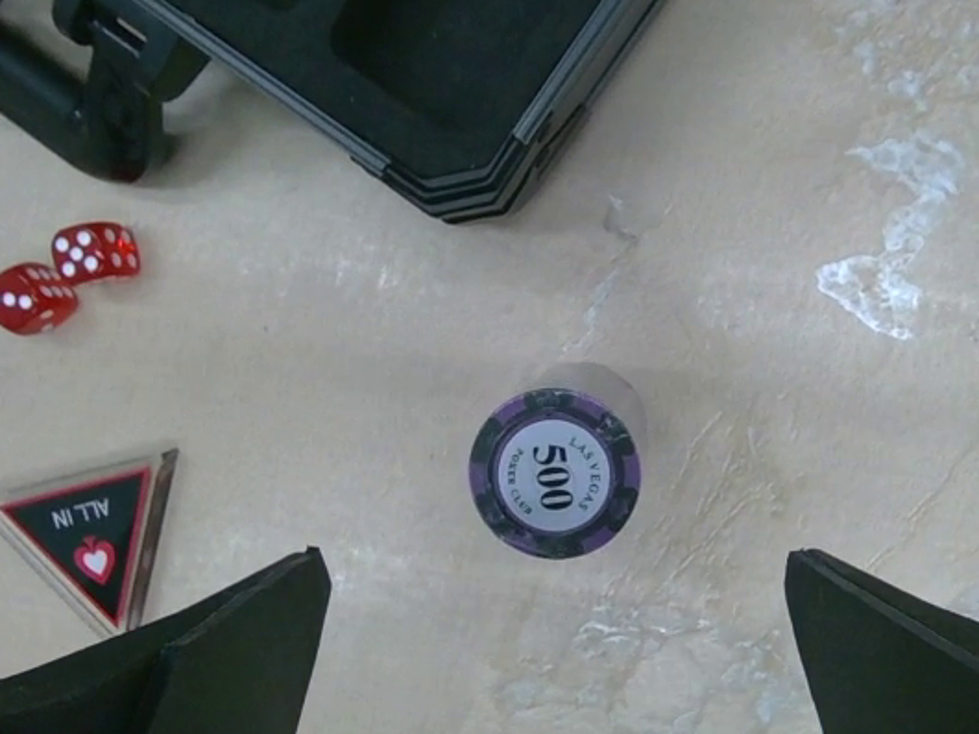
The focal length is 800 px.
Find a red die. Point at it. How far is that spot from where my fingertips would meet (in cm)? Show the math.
Where the fingertips would meet: pixel (555, 563), depth ≈ 14.6 cm
Red die: pixel (28, 298), depth ≈ 24.5 cm
Forward = object depth - fingertip depth = 24.5 - 14.6 = 9.9 cm
Right of the fingertips ≈ -16.4 cm
Down from the fingertips ≈ -5.6 cm
Straight-line distance = √(forward² + right² + down²) = √(9.9² + (-16.4)² + (-5.6)²) = 20.0 cm
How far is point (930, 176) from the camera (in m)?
0.23
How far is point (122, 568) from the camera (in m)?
0.26
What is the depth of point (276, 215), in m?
0.25
